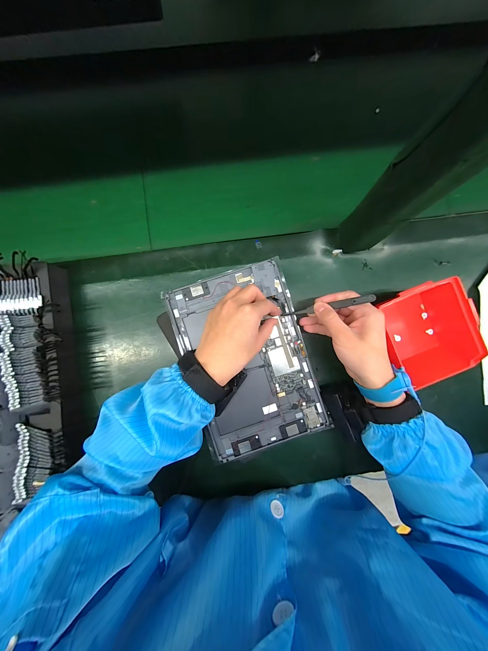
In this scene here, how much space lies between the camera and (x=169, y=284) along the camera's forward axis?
1.138ft

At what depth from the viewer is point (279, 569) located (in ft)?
0.77

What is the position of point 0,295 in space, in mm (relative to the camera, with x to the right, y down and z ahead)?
(-322, -40, 297)

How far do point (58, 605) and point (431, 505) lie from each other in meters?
0.36

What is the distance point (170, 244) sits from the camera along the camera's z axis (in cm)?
36.3

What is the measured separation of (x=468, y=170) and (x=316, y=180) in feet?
0.72

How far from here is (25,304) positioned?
0.30m

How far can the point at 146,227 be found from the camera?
363mm

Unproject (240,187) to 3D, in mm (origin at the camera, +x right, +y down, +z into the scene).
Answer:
(-7, -232, 376)

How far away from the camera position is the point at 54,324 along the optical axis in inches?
12.01

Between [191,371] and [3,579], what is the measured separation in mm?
219

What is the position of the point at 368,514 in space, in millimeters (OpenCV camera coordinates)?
(158, 240, 286)

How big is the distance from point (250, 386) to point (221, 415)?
59 mm

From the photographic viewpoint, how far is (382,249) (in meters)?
0.35

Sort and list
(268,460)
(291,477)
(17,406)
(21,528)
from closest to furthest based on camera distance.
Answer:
(21,528), (17,406), (291,477), (268,460)

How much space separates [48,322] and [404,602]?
19.13 inches

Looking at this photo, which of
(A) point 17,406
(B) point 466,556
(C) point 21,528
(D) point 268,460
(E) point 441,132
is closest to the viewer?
(E) point 441,132

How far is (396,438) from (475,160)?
0.904ft

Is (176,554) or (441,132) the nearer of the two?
(441,132)

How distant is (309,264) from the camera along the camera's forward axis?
35.4cm

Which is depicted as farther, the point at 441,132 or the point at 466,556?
the point at 466,556

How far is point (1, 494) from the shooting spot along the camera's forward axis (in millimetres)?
296

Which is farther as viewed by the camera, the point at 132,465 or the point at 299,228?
the point at 299,228
